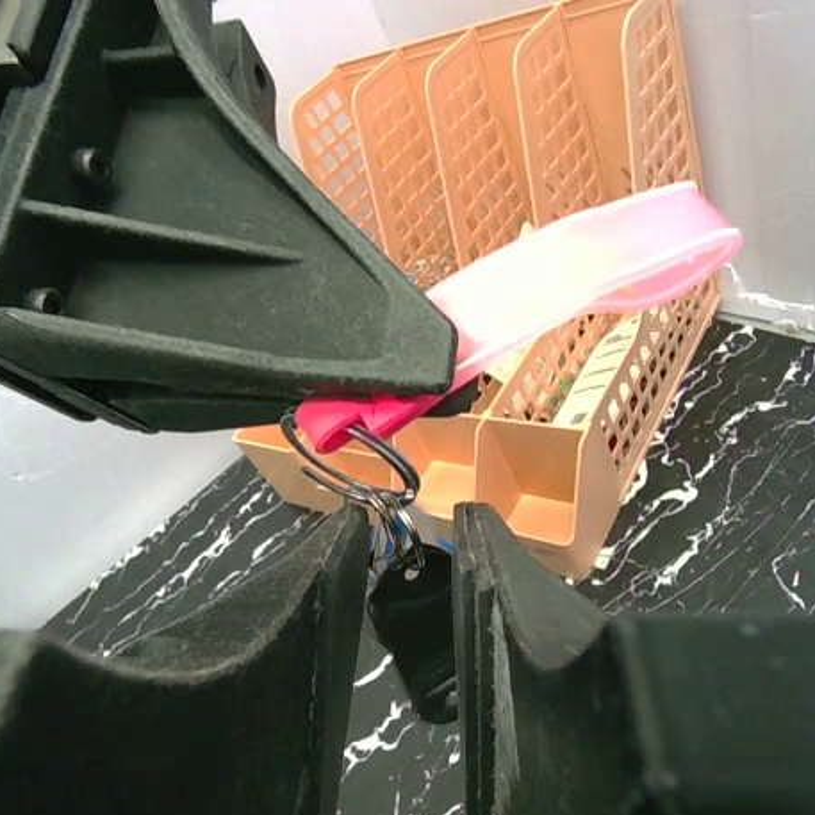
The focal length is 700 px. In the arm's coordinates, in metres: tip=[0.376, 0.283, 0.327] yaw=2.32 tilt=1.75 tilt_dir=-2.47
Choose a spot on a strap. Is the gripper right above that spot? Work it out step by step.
Strap: at (589, 266)
Where the gripper would land: (408, 513)
Gap right in the picture ≈ 0.051 m
Gap up in the picture ≈ 0.012 m
Picture right, in the arm's axes = (cos(yaw), sin(yaw)) = (cos(2.32), sin(2.32)) = (-0.681, 0.732)
Picture up, in the arm's axes = (-sin(yaw), cos(yaw)) = (-0.732, -0.681)
Move = gap right × picture right + gap up × picture up = 0.051 × (-0.681, 0.732) + 0.012 × (-0.732, -0.681) = (-0.044, 0.029) m
Goal = tip + move = (0.376, 0.283) + (-0.044, 0.029) = (0.332, 0.312) m
Length of the move = √((-0.044)² + 0.029²) = 0.053 m
Lined up (within 0.02 m)? 0.053 ≥ 0.02, so no
